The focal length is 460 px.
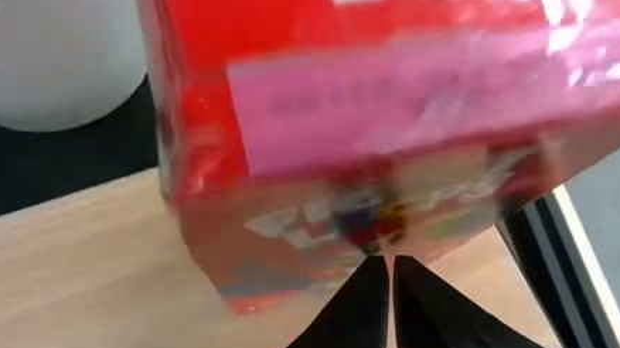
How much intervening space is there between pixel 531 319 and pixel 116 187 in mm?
159

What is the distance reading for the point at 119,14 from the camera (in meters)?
0.20

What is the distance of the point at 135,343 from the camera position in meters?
0.15

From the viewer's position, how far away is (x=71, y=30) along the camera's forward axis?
6.96 inches

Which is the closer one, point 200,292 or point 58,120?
point 200,292

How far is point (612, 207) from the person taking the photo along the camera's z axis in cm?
112.5

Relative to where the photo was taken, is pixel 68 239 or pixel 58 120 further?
pixel 58 120

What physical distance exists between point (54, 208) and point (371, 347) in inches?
5.67

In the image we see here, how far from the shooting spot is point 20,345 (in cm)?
14.9

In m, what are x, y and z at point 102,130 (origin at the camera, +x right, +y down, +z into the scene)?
(-0.099, -0.020, 0.233)

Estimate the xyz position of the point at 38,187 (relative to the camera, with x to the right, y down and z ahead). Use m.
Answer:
(-0.122, 0.007, 0.219)

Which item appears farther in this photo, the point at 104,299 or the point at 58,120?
the point at 58,120

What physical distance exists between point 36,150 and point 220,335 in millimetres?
137

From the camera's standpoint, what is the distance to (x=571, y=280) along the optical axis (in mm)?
194

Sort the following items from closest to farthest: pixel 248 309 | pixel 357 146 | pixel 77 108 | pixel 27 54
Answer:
pixel 357 146, pixel 248 309, pixel 27 54, pixel 77 108

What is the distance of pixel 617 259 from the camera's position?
106.4 centimetres

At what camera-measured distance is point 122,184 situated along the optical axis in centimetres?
17.3

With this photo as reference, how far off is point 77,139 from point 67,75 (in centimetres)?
4.4

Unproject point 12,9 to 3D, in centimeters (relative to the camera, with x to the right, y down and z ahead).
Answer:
(-9.1, -5.0, 15.4)

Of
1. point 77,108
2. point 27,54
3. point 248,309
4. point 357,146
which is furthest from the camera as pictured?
point 77,108

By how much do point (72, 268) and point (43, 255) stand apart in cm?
1.1

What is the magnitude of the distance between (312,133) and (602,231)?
128.6 cm

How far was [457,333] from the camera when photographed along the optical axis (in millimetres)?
65
